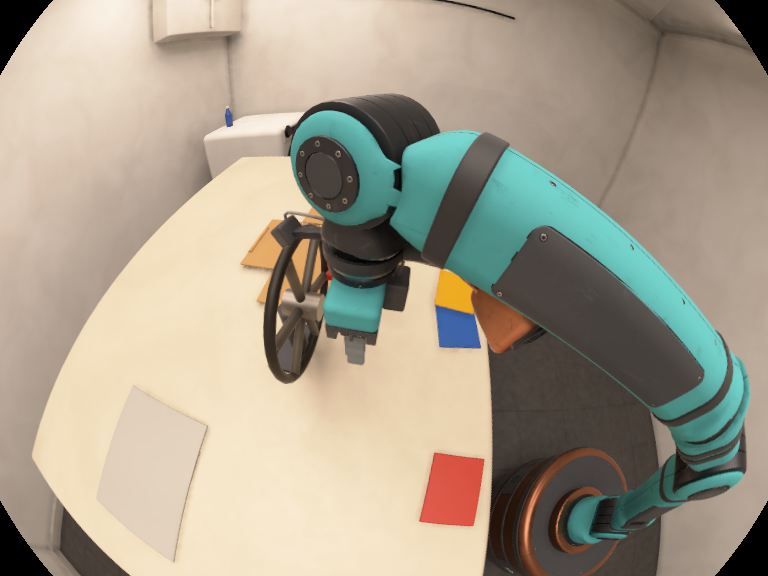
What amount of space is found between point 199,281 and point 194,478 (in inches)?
20.10

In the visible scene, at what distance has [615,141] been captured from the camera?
158.9 cm

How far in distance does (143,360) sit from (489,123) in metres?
2.621

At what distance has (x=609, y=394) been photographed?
1.260 meters

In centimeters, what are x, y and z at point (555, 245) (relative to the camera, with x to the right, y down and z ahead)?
(7.9, -2.0, 10.3)

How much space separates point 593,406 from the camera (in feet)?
3.978

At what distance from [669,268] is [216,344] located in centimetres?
271.1

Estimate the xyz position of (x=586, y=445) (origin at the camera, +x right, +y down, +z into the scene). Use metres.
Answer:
(1.203, 0.936, 1.046)

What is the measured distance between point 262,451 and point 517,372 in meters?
1.443

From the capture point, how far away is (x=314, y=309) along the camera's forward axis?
0.385 metres

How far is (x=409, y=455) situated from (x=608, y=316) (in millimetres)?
417

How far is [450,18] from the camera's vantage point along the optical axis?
123.1 cm

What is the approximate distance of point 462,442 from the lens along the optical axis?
42.1 centimetres

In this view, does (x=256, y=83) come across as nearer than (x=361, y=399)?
No

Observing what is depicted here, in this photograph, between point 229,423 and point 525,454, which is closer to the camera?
point 229,423

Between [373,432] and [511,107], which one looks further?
[511,107]

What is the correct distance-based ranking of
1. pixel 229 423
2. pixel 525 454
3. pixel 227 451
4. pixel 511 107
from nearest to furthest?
pixel 227 451 → pixel 229 423 → pixel 525 454 → pixel 511 107

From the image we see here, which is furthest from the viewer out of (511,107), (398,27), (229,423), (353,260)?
(511,107)

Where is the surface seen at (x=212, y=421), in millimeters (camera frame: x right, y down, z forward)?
(-333, 259, 392)

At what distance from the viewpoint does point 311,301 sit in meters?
0.387

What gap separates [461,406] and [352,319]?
378 mm

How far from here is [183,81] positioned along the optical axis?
119.4 centimetres

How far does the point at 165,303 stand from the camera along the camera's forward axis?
554 mm
